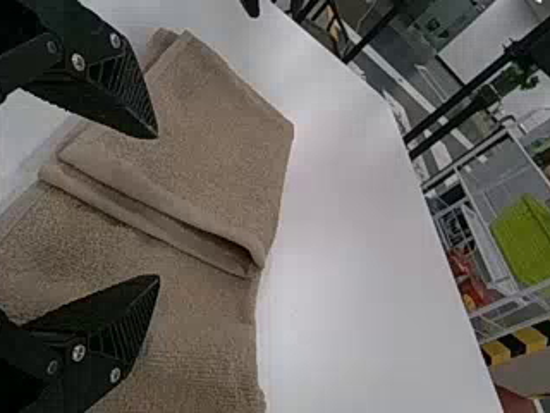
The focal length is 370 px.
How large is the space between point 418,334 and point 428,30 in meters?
9.57

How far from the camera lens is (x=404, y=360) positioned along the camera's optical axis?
362mm

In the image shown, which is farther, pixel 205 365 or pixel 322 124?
pixel 322 124

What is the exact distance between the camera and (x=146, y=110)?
0.18 meters

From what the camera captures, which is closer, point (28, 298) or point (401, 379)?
point (28, 298)

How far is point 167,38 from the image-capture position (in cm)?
39.6

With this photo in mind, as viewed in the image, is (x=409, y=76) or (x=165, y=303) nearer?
(x=165, y=303)

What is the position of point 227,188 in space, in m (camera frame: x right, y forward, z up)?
(-0.039, 0.314, 0.015)

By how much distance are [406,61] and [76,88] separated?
310.18 inches

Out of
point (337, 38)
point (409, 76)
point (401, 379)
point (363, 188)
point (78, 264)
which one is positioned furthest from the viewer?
point (409, 76)

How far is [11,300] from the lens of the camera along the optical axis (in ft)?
0.61

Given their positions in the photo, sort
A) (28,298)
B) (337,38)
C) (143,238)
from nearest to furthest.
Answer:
(28,298) → (143,238) → (337,38)

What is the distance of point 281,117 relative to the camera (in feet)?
1.42

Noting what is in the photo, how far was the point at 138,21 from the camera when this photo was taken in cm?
40.4

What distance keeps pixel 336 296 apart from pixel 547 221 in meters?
1.40

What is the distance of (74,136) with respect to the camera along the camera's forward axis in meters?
0.26

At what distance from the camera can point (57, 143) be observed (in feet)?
0.83

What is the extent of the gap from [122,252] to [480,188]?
2073mm

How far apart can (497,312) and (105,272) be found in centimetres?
199.0

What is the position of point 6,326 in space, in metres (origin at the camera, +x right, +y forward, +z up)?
(-0.075, 0.107, -0.033)

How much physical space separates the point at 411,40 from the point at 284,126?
30.527 ft

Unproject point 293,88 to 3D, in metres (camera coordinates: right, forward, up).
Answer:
(0.028, 0.567, 0.179)

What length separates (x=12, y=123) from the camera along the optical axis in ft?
0.81
